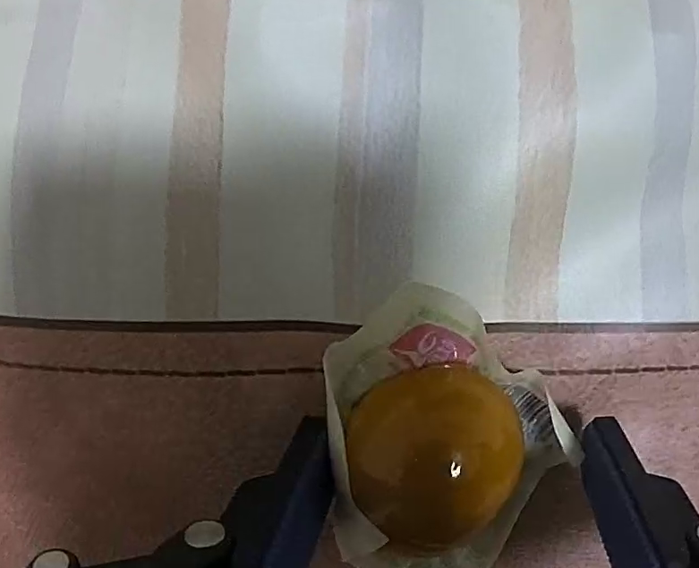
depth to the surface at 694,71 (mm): 115
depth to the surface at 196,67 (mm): 119
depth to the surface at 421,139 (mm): 121
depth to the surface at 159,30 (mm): 117
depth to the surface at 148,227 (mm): 122
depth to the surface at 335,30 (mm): 118
